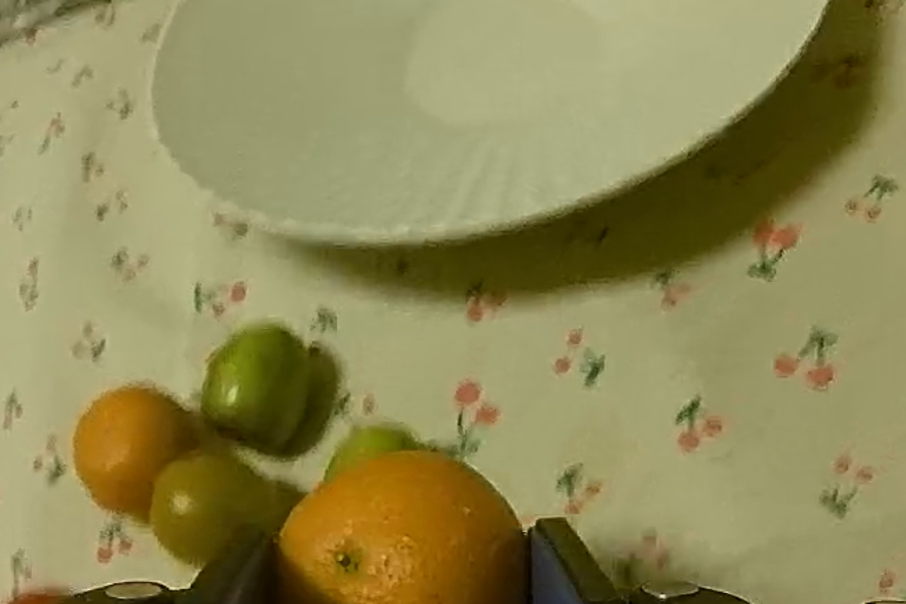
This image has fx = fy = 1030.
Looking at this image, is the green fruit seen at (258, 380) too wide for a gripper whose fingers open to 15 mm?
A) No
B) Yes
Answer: B)
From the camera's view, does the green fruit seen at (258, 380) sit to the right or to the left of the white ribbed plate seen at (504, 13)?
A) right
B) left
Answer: B)
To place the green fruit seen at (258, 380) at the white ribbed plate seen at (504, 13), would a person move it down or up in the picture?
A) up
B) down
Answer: A)
